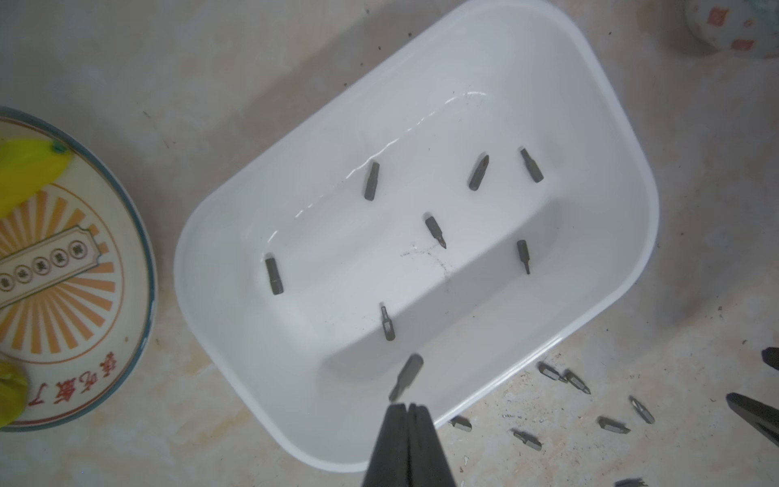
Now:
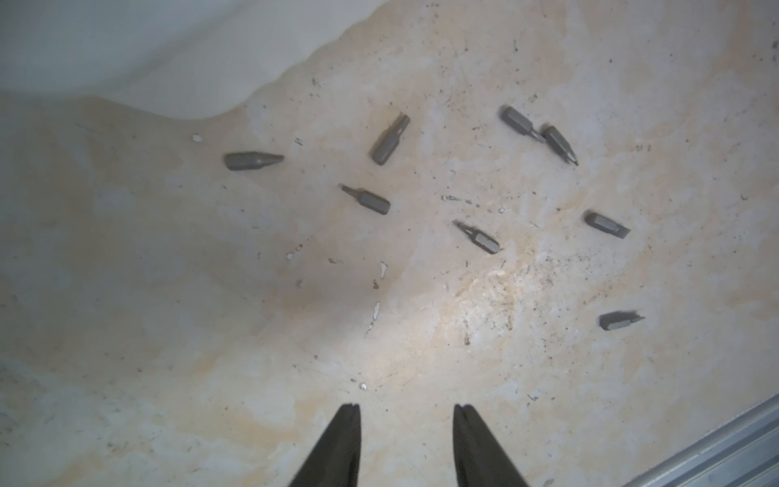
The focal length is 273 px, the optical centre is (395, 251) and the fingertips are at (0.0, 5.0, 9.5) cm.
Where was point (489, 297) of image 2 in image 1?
[536, 473]
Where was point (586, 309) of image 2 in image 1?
[604, 478]
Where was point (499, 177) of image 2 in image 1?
[538, 402]
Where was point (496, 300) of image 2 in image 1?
[540, 475]
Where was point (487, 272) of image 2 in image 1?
[533, 458]
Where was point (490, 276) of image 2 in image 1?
[535, 460]
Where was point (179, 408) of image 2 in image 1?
out of view
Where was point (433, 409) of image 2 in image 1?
out of view
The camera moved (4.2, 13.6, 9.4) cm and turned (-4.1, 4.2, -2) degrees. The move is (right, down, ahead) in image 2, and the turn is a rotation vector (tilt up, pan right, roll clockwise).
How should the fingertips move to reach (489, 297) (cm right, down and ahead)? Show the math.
Match in image 1: (536, 473)
Lens distortion: small, but non-square pixels can throw off triangulation
Estimated depth ~ 15.1 cm
Right of the camera = (x - centre x) * depth / focal length = (489 - 395) * 15.1 / 273 = 5.2 cm
Down from the camera = (y - centre y) * depth / focal length = (297 - 251) * 15.1 / 273 = 2.5 cm
From the fingertips = (right, down, depth) - fingertips = (5.2, 2.5, 15.1) - (0.0, 5.0, 9.5) = (5.2, -2.5, 5.6) cm
Between the fingers? no
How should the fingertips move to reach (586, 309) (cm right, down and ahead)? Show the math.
Match in image 1: (604, 478)
Lens distortion: small, but non-square pixels can throw off triangulation
Estimated depth ~ 15.8 cm
Right of the camera ~ 11.0 cm
Down from the camera ~ 3.1 cm
From the fingertips = (right, down, depth) - fingertips = (11.0, 3.1, 15.8) - (0.0, 5.0, 9.5) = (11.0, -1.9, 6.3) cm
Between the fingers? no
